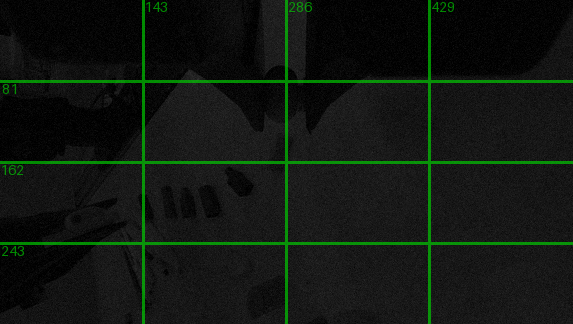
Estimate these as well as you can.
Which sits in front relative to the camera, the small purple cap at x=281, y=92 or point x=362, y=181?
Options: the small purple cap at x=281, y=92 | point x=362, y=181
the small purple cap at x=281, y=92

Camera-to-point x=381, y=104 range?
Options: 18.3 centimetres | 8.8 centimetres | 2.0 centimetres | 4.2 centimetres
18.3 centimetres

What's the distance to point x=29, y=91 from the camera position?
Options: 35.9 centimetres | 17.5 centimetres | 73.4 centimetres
73.4 centimetres

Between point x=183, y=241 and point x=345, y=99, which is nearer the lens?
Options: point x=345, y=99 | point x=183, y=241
point x=345, y=99

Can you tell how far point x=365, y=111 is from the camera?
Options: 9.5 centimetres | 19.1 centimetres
19.1 centimetres

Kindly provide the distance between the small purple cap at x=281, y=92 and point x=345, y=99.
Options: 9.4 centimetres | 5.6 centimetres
9.4 centimetres

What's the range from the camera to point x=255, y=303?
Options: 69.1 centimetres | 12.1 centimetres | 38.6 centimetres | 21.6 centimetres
21.6 centimetres

